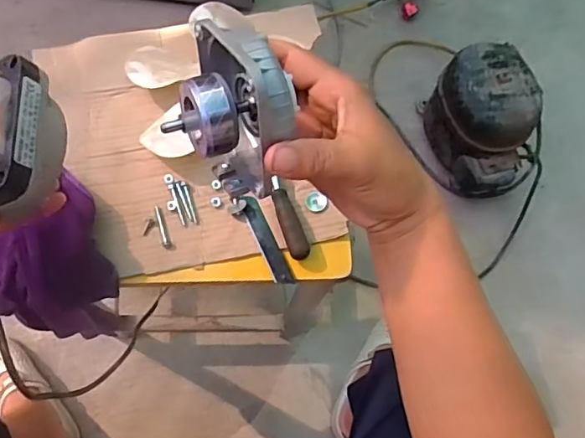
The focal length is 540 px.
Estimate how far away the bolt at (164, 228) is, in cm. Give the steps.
Edges: (156, 206), (169, 249)
Actual size ≈ 4.4 cm
Size in pixels = √((169 - 156)² + (249 - 206)²) = 45 px
Depth = focal length × actual size / size in pixels = 540 × 4.4 / 45 = 52.8 cm
